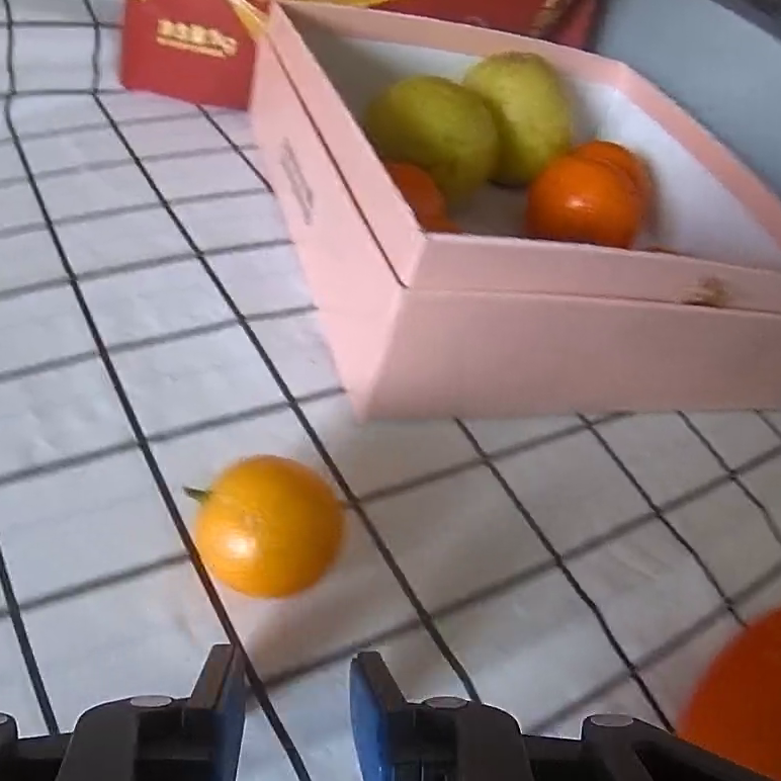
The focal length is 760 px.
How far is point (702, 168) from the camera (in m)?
0.29
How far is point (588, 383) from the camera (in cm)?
23.2
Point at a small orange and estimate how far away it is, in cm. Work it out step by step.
Location: (269, 526)
Opposite edges: (222, 583), (316, 471)
Size in the image = √((316 − 222)² + (583 − 471)²) = 146 px
Physical size ≈ 3.4 cm
Distance from the camera = focal length × physical size / size in the image = 760 × 3.4 / 146 = 17.7 cm
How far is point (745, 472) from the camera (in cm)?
24.4
